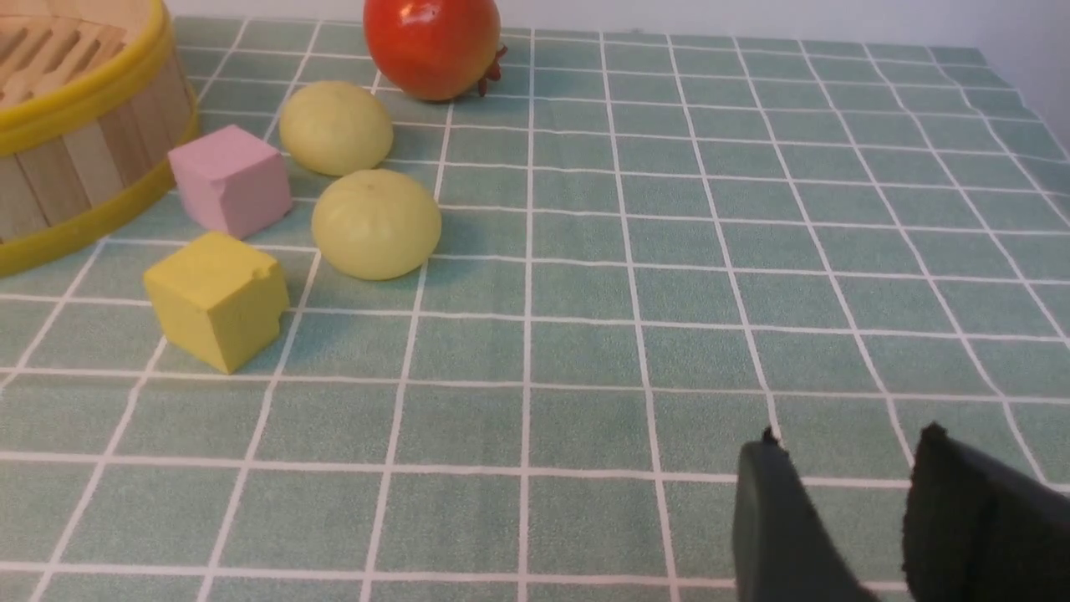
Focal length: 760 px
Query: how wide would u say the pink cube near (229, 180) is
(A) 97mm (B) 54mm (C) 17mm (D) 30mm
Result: (B)
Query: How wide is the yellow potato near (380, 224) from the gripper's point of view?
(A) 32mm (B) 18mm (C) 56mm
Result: (C)
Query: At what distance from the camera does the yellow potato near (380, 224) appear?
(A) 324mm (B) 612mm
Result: (A)
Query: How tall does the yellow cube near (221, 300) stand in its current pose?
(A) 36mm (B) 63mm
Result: (A)
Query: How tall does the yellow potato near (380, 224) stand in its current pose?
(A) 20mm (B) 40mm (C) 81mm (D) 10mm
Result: (B)
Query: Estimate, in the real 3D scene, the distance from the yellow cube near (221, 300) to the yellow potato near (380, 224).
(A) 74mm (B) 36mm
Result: (A)
